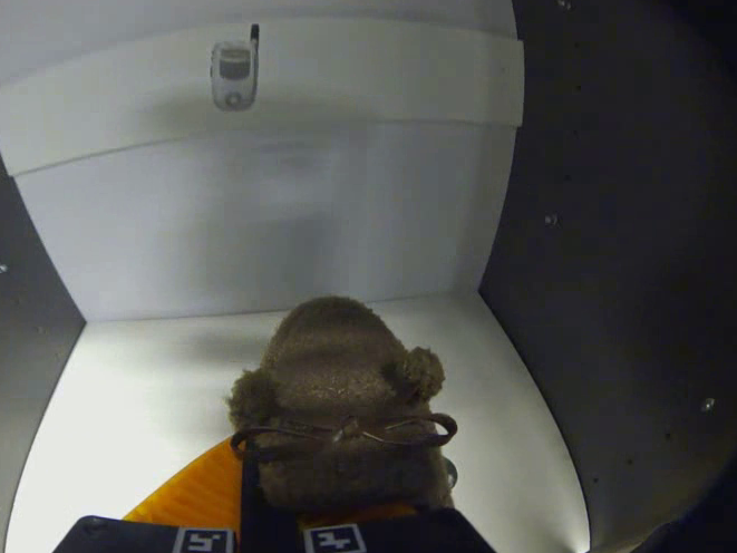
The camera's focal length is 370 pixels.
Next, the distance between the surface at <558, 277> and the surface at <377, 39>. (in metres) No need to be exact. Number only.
0.19
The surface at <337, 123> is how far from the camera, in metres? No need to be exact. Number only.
0.19
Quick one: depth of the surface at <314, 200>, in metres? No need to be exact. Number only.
0.22
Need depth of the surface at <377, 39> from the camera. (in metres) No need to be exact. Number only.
0.16
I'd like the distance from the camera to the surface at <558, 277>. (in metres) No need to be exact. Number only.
0.21
